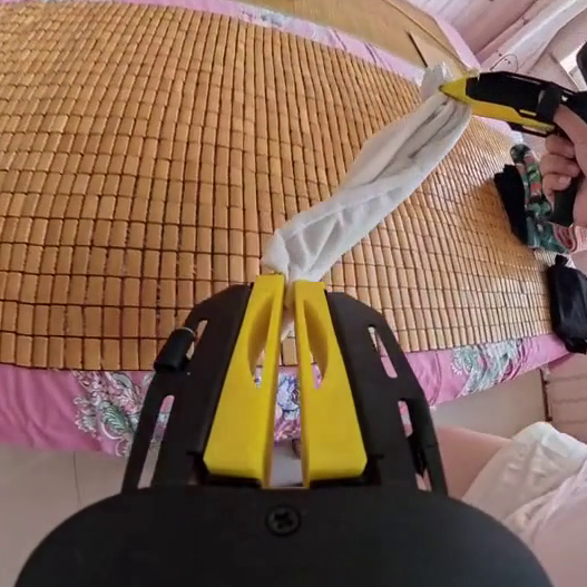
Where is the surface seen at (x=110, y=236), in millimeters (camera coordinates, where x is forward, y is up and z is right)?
(418, 82, -273)

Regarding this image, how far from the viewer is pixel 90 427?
35.6 cm

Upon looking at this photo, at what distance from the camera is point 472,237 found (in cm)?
77.6

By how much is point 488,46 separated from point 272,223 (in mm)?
2371

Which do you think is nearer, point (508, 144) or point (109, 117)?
point (109, 117)

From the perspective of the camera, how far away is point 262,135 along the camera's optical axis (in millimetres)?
583

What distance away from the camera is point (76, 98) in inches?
17.39

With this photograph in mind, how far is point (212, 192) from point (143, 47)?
1.438ft

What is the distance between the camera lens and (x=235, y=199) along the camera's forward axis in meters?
0.517

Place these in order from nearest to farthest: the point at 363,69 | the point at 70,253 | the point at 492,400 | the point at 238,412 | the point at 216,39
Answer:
the point at 238,412 → the point at 70,253 → the point at 216,39 → the point at 363,69 → the point at 492,400

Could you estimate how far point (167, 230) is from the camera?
0.456 metres

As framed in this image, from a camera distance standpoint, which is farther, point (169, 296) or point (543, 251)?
point (543, 251)

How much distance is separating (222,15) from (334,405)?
1.016 meters

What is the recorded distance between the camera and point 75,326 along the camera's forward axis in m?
0.370

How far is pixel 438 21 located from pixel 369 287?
199.2 cm

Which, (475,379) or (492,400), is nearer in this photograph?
(475,379)

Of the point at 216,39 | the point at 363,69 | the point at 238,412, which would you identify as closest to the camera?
the point at 238,412

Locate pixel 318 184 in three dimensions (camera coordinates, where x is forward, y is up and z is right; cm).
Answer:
(60.4, 21.7, 4.9)

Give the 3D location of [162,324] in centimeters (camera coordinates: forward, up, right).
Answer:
(42.2, -4.5, -18.5)

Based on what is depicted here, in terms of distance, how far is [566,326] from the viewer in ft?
2.685

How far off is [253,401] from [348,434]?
0.024 metres

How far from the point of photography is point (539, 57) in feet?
4.456

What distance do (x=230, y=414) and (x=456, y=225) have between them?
33.16 inches
